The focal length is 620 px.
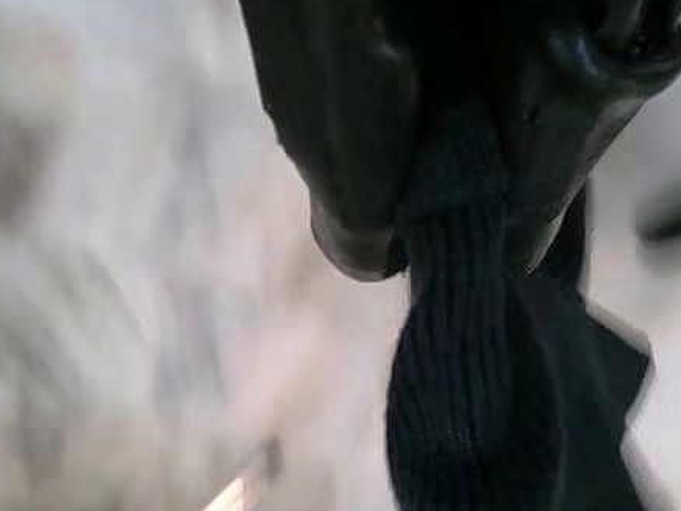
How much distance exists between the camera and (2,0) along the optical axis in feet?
2.926

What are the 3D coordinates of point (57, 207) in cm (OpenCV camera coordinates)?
(-40.8, -6.8, 94.1)

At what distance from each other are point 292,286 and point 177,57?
0.339 metres

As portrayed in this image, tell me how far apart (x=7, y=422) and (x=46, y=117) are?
533mm

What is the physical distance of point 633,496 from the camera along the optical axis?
0.106m

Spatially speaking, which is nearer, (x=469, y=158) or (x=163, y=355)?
(x=469, y=158)

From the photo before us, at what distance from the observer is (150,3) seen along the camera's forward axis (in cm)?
85.6

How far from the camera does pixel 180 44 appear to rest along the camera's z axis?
0.857 m

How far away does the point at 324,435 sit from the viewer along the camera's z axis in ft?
3.187

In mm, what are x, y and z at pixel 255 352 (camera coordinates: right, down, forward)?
(-129, 148, 951)

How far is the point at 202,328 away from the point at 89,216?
0.226 metres

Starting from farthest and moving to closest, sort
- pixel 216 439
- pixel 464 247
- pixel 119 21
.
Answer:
pixel 216 439
pixel 119 21
pixel 464 247

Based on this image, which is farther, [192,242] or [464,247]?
[192,242]

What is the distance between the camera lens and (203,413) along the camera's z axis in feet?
3.284

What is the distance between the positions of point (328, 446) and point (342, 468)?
46mm

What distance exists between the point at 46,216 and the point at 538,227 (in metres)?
0.987

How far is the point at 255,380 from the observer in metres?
0.965

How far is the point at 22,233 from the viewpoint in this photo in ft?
3.163

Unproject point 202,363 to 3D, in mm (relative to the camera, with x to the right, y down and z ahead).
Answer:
(-213, 168, 974)

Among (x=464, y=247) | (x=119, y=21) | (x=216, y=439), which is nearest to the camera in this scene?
(x=464, y=247)

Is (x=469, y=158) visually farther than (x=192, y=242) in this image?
No

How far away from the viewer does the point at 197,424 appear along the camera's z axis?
3.315 feet

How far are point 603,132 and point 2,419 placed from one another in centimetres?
122.5
